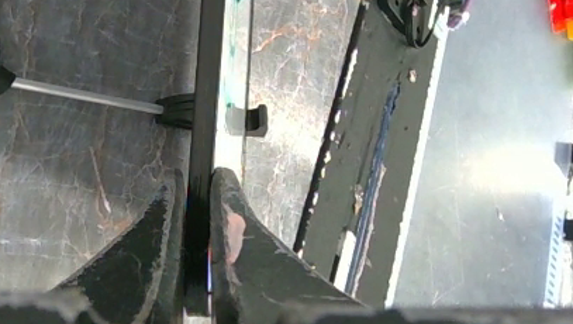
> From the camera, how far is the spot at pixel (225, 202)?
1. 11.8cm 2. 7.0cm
1
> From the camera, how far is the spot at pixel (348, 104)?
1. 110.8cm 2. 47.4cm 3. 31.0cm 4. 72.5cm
2
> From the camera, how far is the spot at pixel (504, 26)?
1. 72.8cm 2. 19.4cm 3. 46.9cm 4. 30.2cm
1
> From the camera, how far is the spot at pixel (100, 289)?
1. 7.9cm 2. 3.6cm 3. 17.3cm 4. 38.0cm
1
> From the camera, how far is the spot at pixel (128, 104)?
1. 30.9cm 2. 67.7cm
1
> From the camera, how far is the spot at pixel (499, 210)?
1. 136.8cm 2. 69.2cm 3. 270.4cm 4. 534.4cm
2
